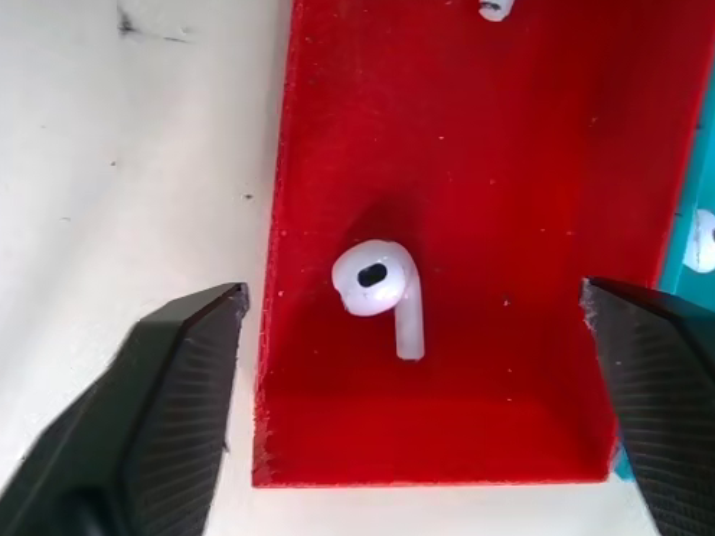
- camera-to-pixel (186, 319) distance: 8.0 cm
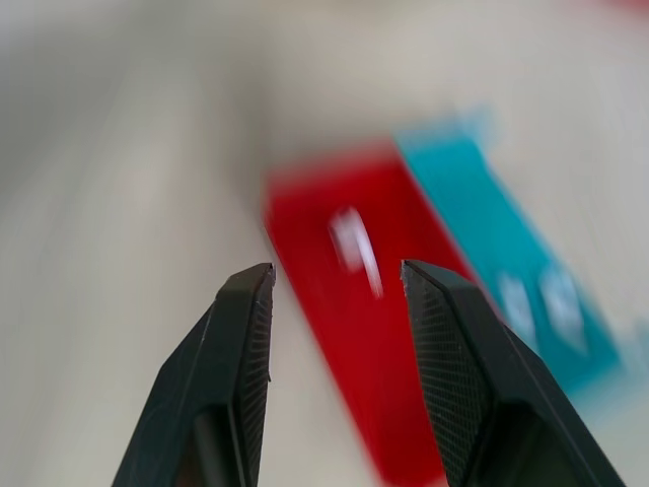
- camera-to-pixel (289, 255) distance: 21.9 cm
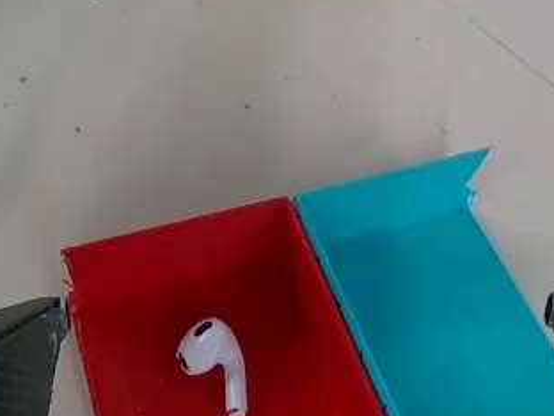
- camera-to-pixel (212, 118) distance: 30.0 cm
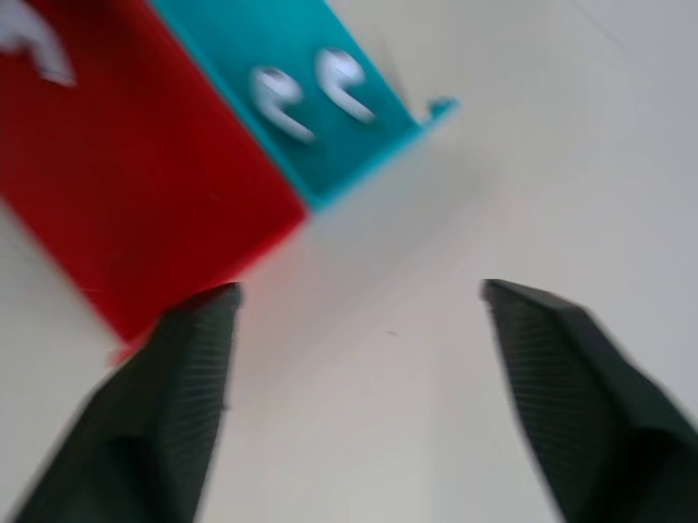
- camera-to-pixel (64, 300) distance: 15.2 cm
